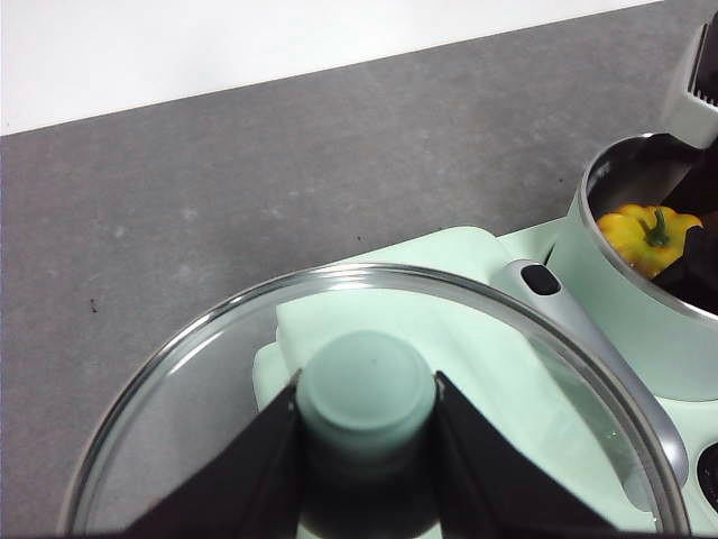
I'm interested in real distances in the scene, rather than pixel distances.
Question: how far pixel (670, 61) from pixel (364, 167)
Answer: about 46.0 cm

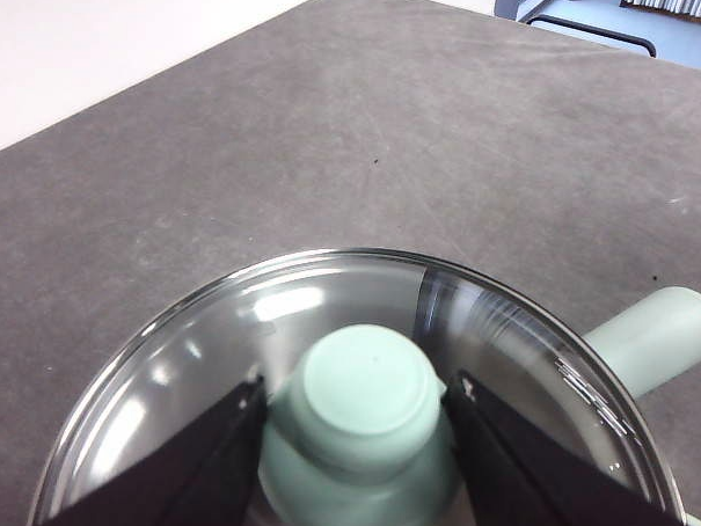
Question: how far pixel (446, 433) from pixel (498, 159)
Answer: about 40.8 cm

